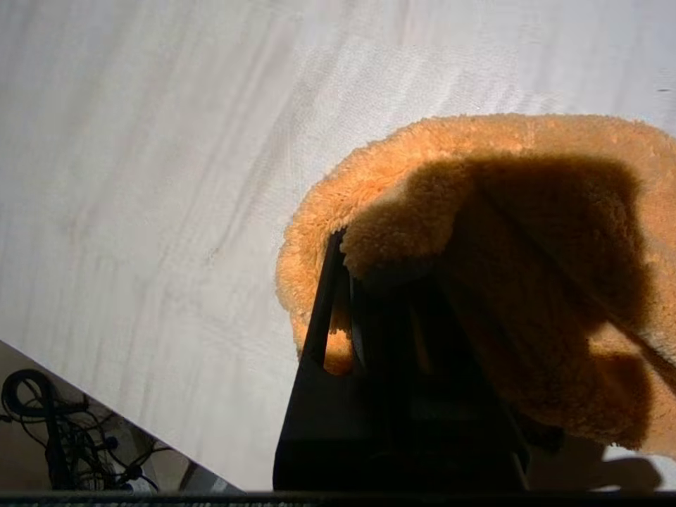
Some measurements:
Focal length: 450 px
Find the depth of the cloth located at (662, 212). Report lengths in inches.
It's roughly 5 inches from the lens.
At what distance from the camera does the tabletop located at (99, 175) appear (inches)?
Close to 9 inches.
